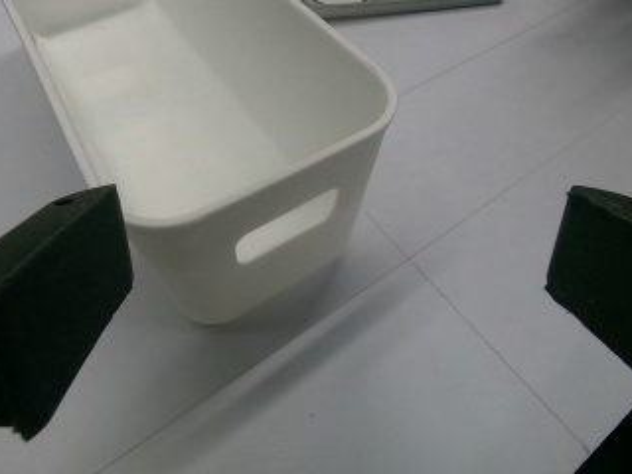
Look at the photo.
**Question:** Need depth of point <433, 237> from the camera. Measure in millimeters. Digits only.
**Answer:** 222

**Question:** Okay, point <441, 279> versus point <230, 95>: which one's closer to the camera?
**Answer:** point <441, 279>

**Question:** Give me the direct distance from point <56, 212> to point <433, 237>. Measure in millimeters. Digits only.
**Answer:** 182

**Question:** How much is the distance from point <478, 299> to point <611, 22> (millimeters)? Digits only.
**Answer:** 275

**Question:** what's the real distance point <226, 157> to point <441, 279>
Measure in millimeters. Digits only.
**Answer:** 135

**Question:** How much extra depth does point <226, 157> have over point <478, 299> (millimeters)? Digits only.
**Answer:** 38

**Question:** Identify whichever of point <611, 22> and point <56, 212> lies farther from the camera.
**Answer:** point <611, 22>

